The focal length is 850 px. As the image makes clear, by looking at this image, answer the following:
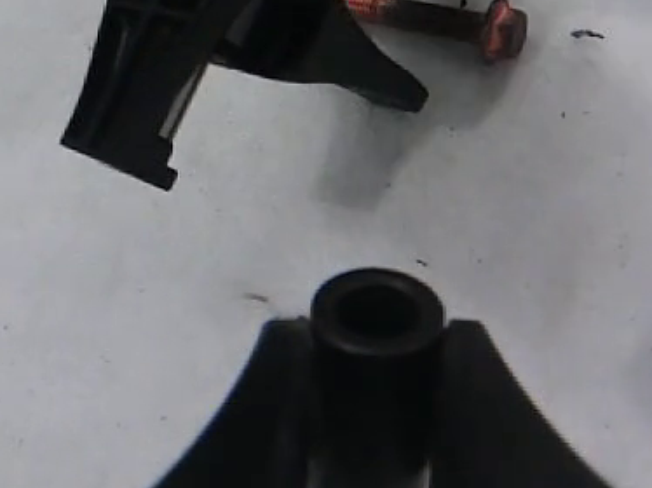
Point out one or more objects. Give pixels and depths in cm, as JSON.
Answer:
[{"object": "bolt", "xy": [433, 18], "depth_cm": 26.1}, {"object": "black sleeve", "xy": [375, 394], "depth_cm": 10.4}]

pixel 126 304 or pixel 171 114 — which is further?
pixel 126 304

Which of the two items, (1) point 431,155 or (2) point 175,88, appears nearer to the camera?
(2) point 175,88

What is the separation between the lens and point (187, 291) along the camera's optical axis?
0.269 metres

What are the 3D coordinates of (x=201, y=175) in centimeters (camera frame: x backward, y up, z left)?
(-27.8, 2.2, 4.0)

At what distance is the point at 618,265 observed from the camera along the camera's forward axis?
0.780 feet

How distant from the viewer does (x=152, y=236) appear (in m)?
0.277

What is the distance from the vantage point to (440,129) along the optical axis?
10.27 inches

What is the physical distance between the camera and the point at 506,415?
3.53 inches

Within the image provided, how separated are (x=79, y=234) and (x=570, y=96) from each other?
0.162 metres

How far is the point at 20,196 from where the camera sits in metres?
0.293

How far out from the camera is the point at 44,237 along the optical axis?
287 mm

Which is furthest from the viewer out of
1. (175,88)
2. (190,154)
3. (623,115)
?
(190,154)

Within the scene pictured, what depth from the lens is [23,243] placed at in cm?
28.8

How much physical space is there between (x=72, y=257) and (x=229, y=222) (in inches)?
2.09

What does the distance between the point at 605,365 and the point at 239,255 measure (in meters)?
0.112

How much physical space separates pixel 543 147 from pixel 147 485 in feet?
0.496

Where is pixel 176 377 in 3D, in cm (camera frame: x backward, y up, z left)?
(-26.3, -3.9, 4.4)
